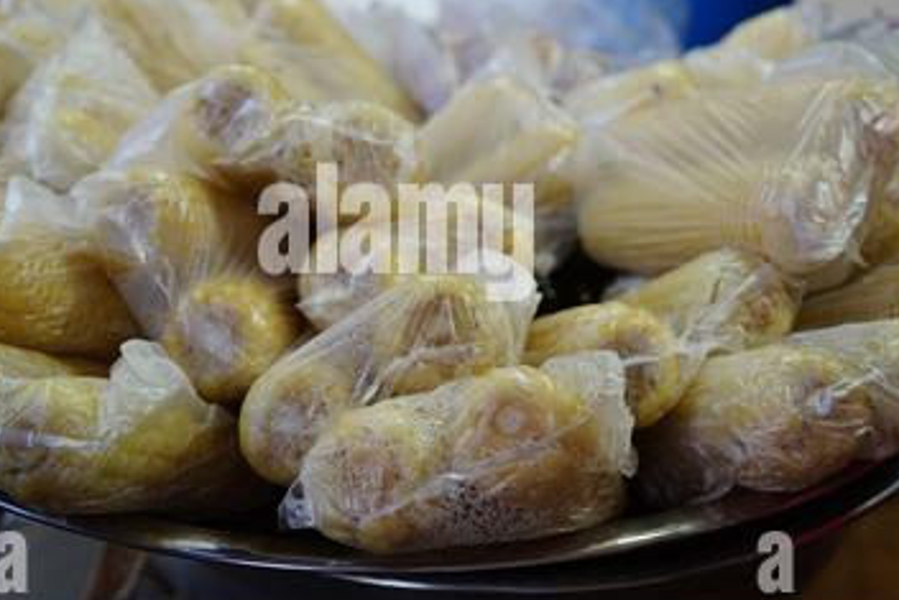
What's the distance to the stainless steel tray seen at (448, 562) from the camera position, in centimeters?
63.7 cm

